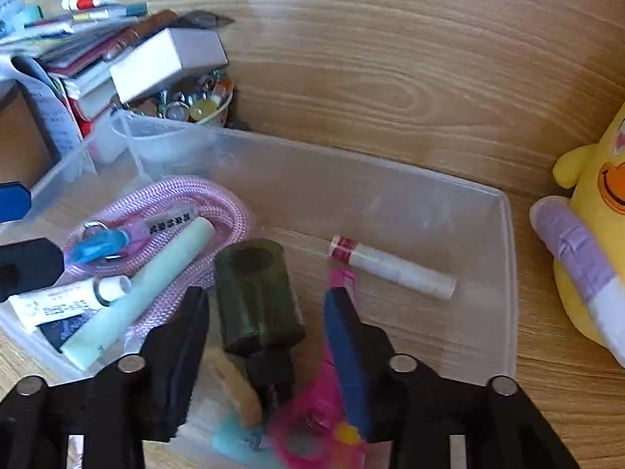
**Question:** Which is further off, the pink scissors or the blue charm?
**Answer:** the blue charm

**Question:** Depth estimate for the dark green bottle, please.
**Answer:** around 16.1 cm

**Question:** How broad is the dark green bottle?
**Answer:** around 3.9 cm

